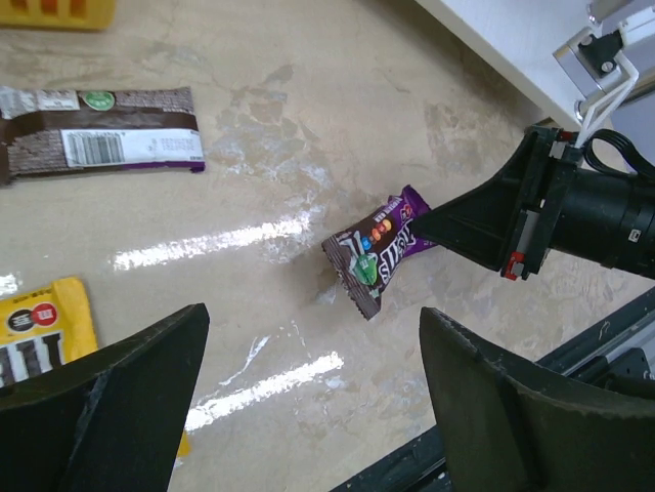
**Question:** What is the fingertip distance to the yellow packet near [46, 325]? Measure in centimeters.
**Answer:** About 16.5 centimeters

